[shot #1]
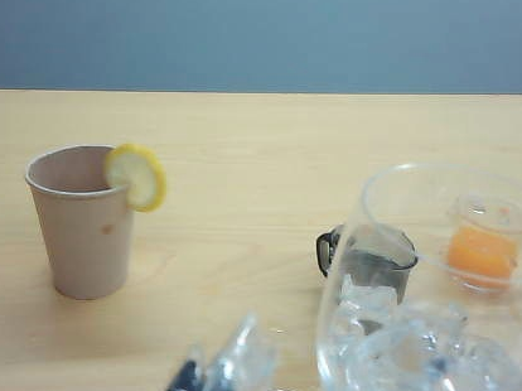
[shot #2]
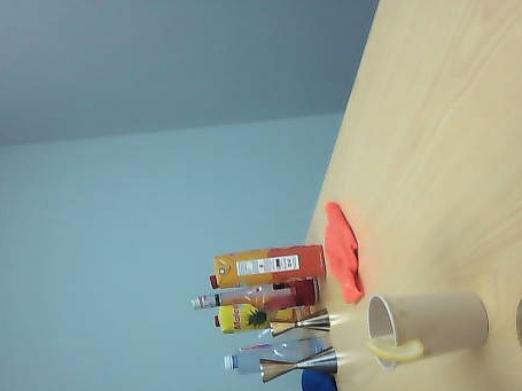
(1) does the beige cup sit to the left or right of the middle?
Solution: Right.
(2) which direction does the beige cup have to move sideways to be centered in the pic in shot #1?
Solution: Right.
